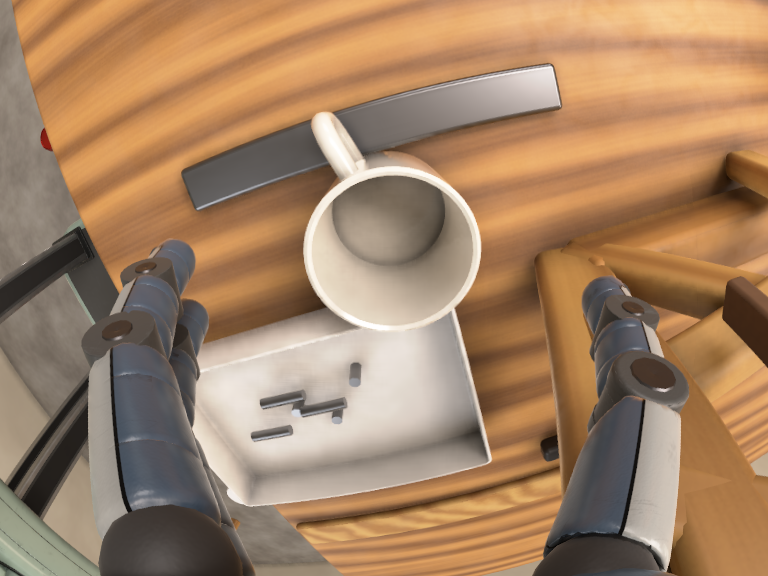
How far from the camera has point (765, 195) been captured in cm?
20.3

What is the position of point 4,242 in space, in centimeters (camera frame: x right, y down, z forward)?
(-159.4, -19.1, 112.9)

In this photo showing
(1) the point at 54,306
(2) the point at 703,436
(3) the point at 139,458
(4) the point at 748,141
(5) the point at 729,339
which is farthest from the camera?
(1) the point at 54,306

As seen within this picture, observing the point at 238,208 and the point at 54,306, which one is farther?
the point at 54,306

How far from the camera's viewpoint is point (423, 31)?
0.221 metres

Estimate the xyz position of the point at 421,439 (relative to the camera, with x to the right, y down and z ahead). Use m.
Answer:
(0.037, 0.149, 0.371)

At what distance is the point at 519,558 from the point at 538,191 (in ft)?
1.918

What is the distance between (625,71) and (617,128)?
4.5 centimetres

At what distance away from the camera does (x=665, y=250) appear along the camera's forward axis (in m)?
0.237

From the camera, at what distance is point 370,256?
284mm

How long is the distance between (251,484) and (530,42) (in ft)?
1.588

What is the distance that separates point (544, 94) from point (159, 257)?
0.801 ft

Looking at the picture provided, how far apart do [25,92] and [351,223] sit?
5.049ft

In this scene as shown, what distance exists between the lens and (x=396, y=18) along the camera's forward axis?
0.710 ft

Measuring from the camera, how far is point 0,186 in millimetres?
1025

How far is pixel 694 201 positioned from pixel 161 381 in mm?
385

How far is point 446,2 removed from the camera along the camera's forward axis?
0.211 m

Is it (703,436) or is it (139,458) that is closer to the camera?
(139,458)

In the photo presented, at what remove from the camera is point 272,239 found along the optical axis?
0.929 ft

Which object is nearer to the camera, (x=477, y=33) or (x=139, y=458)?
(x=139, y=458)

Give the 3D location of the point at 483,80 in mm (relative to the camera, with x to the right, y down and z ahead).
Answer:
(64, -133, 226)

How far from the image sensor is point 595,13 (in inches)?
8.20

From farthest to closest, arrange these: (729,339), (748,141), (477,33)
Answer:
(748,141) → (477,33) → (729,339)
